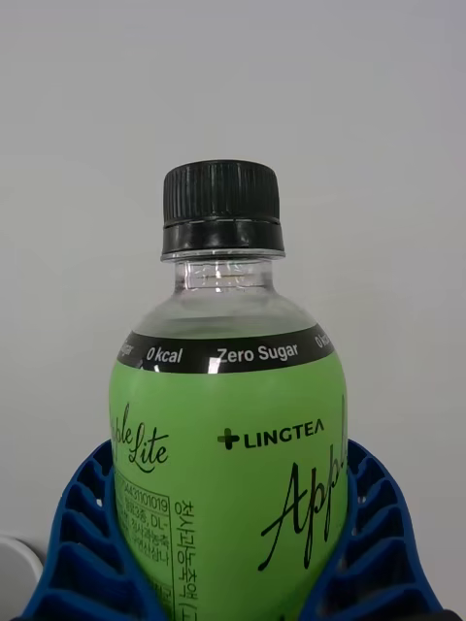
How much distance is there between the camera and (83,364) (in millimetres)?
226

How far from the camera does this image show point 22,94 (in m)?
0.24

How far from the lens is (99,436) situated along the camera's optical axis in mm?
230

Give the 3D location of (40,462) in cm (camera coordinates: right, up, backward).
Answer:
(-12.3, -9.7, -24.3)

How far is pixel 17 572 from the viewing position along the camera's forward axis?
0.890 ft

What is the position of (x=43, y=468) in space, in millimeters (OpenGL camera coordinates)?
(-122, -102, -244)

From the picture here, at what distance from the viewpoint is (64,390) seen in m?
0.23

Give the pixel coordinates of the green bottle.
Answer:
[228,436]

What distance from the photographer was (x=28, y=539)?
275 millimetres

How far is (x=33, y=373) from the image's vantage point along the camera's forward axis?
0.23m

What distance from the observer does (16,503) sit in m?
0.26
